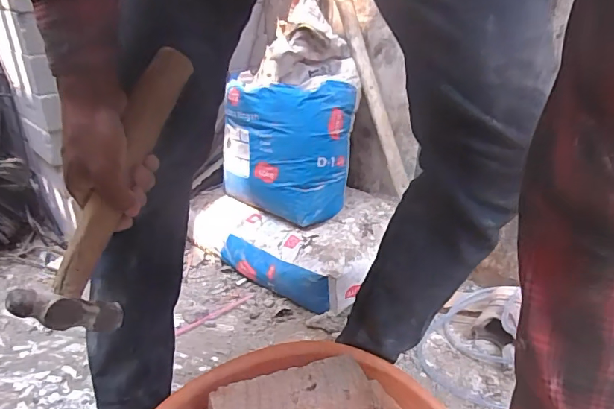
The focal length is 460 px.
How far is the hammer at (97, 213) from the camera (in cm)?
46.3
